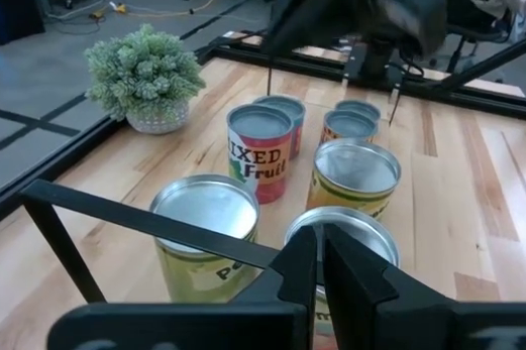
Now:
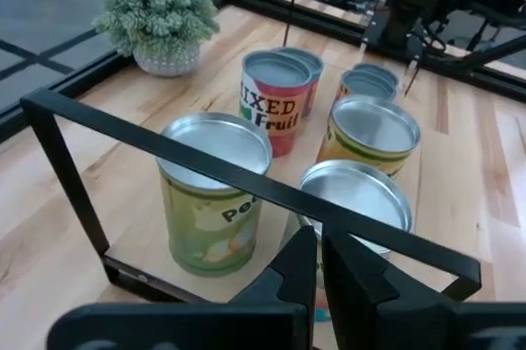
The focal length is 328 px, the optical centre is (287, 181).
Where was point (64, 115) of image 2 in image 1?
[59, 204]
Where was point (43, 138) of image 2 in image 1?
[42, 224]
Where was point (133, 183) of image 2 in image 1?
[134, 243]
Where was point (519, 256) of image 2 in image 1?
[523, 272]
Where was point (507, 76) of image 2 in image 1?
[487, 92]
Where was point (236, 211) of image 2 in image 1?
[230, 268]
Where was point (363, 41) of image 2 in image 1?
[345, 77]
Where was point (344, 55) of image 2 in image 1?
[328, 93]
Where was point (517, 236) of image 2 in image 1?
[518, 251]
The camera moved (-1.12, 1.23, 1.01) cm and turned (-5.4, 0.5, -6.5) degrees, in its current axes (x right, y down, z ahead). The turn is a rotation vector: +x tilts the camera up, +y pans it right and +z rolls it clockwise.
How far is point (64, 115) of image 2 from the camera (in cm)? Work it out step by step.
Same point in image 1: (59, 204)
Lens distortion: small
With the camera's turn undone = (59, 204) rotated by (5.4, -0.5, 6.5) degrees = (55, 147)
Parallax in y = 147 − 115 = 32 px
Pixels from centre = 147 − 181 = -34 px
Depth = (focal length × move down − pixels from centre × move ahead) ÷ parallax = (328 × 1.23 − (-34) × 1.01) ÷ 32 = (403.44 − (-34.34)) ÷ 32 = 437.78 ÷ 32 = 13.7 cm
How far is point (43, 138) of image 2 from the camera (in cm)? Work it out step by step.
Same point in image 1: (42, 224)
Lens distortion: small
With the camera's turn undone = (42, 224) rotated by (5.4, -0.5, 6.5) degrees = (37, 165)
Parallax in y = 165 − 138 = 27 px
Pixels from centre = 165 − 181 = -16 px
Depth = (focal length × move down − pixels from centre × move ahead) ÷ parallax = (328 × 1.23 − (-16) × 1.01) ÷ 27 = (403.44 − (-16.16)) ÷ 27 = 419.6 ÷ 27 = 15.5 cm
